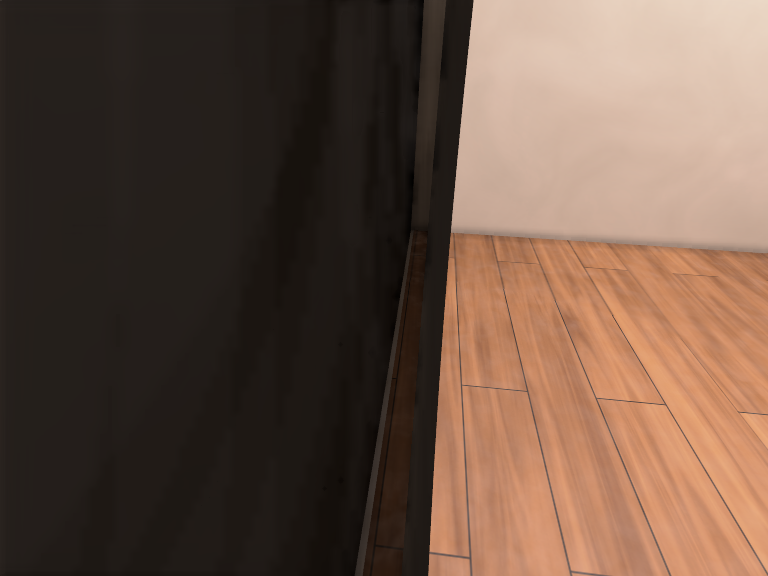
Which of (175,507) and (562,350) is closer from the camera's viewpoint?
(175,507)

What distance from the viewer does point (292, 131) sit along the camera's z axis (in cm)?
17.8

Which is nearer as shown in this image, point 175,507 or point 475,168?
point 175,507

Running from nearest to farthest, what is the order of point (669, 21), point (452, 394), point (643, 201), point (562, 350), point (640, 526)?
1. point (640, 526)
2. point (452, 394)
3. point (562, 350)
4. point (669, 21)
5. point (643, 201)

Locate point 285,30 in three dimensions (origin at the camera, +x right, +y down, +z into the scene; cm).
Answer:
(-3.7, -9.7, 16.1)

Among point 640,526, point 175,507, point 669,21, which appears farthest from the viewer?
point 669,21

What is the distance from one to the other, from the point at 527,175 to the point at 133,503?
1.45 m

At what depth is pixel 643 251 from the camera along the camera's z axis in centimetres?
141.4

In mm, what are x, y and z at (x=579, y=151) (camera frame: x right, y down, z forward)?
(607, -424, 1329)

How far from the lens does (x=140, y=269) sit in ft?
0.29

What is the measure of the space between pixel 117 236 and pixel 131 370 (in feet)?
0.09

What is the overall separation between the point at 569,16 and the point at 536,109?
24.0 cm

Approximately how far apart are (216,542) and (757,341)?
127.2 cm

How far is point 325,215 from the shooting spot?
246mm

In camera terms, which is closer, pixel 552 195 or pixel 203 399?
pixel 203 399

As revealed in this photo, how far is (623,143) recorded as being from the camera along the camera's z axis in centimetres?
130.2

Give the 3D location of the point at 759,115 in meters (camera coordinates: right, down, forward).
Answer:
(1.073, -0.493, 1.223)

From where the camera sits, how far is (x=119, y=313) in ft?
0.28

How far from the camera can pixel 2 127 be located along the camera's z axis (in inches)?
2.31

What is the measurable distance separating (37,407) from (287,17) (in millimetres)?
155

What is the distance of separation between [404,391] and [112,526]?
0.78 metres

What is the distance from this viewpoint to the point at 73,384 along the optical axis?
7.4 centimetres

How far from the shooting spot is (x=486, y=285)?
1.20 meters
